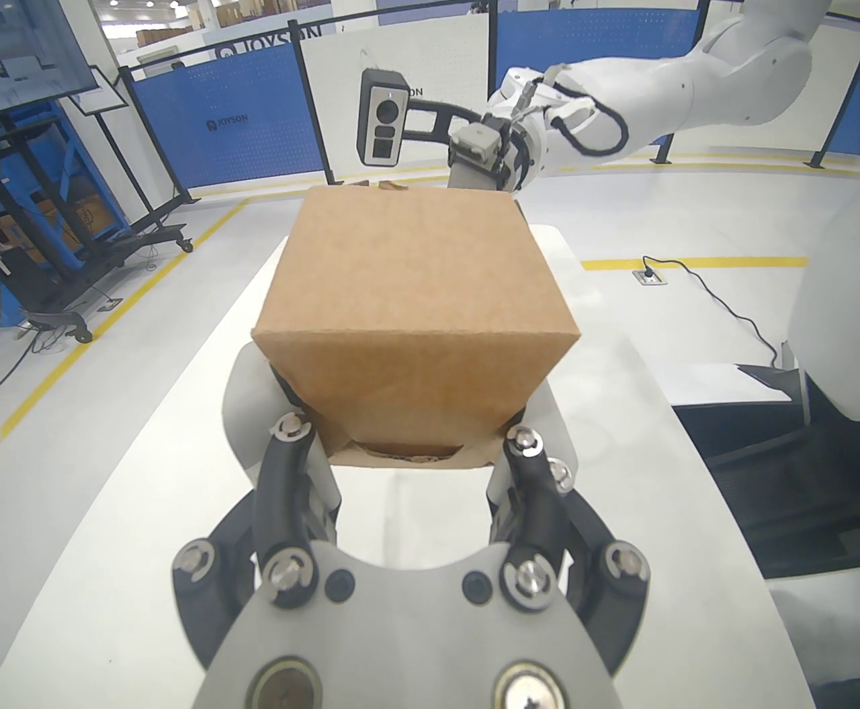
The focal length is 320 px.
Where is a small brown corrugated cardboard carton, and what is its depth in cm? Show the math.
Pixel: (416, 316)
Endpoints: (257, 323), (578, 331)
Apparent size = √((578 - 257)² + (331 - 323)²) = 321 px
Real size ≈ 7.3 cm
Distance = focal length · real size / apparent size = 320 · 7.3 / 321 = 7.3 cm
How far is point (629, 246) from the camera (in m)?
1.709
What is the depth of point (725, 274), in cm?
145.3
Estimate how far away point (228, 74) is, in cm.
236.9
